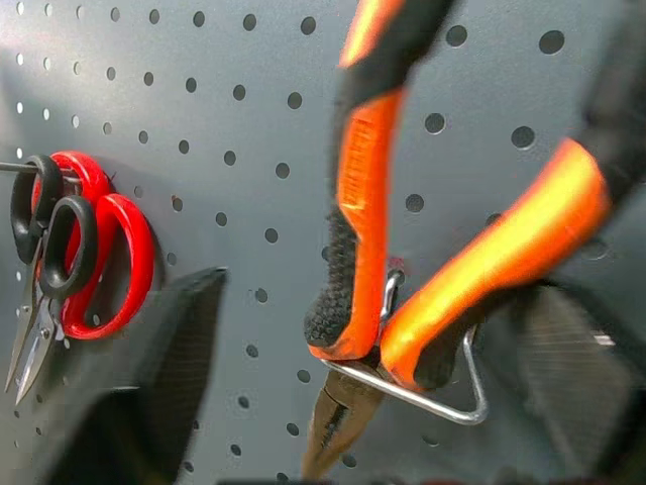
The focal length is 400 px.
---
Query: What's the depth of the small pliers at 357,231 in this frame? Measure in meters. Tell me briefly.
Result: Looks like 0.079 m.
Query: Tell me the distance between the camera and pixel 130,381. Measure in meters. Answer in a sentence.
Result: I'd estimate 0.061 m.
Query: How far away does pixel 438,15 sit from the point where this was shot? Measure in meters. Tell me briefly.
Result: Depth: 0.064 m.
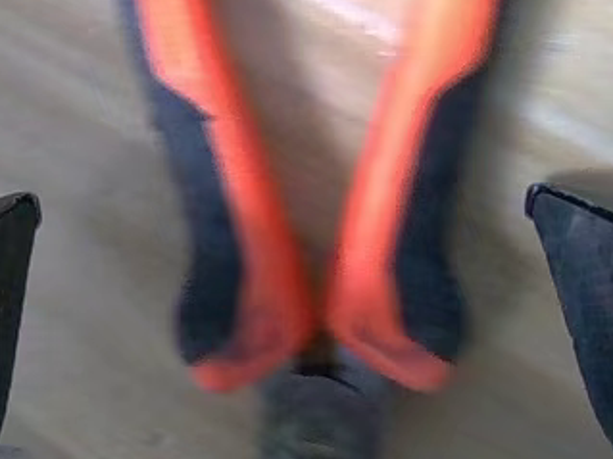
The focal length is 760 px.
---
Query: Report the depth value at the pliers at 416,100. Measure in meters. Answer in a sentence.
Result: I'd estimate 0.100 m.
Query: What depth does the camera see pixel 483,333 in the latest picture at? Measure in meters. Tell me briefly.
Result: Somewhere near 0.112 m.
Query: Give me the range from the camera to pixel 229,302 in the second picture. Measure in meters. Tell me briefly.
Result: 0.099 m, roughly.
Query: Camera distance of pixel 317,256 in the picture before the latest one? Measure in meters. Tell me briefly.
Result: Depth: 0.144 m.
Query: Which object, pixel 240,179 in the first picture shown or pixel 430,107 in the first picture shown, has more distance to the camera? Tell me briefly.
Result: Pixel 240,179 in the first picture shown, I'd say.
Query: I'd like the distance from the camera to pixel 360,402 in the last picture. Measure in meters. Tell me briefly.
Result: 0.106 m.
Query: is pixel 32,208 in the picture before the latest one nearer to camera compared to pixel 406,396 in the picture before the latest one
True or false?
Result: false
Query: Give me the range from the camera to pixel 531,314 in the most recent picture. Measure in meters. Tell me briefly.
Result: Somewhere near 0.112 m.
